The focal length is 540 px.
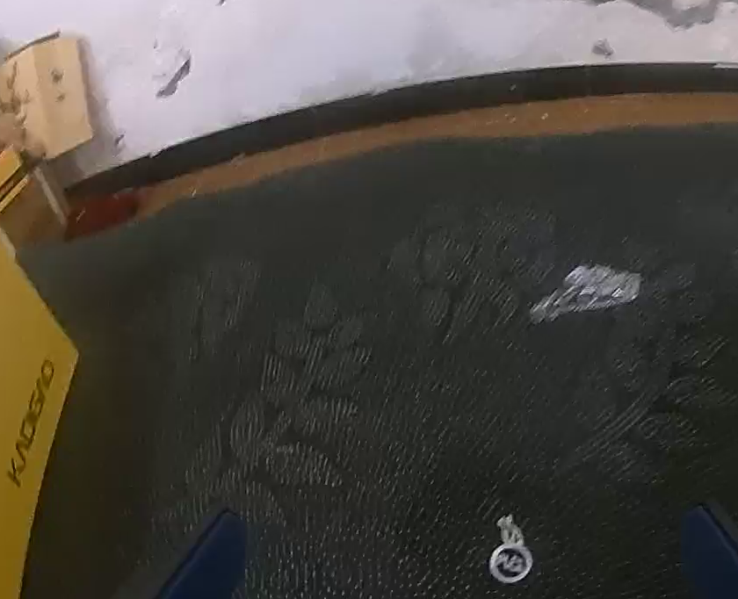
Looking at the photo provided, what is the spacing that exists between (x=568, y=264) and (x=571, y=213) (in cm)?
4.6

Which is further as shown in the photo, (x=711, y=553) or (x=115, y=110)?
(x=115, y=110)

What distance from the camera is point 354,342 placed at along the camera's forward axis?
247 mm

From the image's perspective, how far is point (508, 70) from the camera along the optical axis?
1.411 m

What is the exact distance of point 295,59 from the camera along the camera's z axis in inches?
54.87

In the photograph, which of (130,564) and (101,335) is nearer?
(130,564)

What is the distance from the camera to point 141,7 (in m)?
1.255

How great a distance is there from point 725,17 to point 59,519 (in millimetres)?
1850

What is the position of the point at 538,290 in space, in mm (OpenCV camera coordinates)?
(79, -5, 246)

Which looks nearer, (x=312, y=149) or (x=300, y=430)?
(x=300, y=430)

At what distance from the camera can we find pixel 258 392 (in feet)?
0.782

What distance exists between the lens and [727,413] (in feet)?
0.565

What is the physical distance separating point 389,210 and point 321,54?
4.085 ft

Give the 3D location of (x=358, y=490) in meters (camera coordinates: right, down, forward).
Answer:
(-0.005, 0.069, 0.190)

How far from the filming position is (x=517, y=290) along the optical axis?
24.9cm

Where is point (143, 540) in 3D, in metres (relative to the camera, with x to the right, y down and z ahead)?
(-0.096, 0.094, 0.192)

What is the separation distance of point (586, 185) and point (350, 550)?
0.809 feet

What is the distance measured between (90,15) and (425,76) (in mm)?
999

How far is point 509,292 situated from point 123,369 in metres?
0.207

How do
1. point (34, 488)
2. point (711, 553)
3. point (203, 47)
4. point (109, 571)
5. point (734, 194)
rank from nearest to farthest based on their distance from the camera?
point (711, 553) → point (109, 571) → point (34, 488) → point (734, 194) → point (203, 47)

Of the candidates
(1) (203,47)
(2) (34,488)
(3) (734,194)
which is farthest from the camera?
(1) (203,47)

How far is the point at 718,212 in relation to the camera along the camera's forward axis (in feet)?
0.862

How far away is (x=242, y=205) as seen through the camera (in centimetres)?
37.4
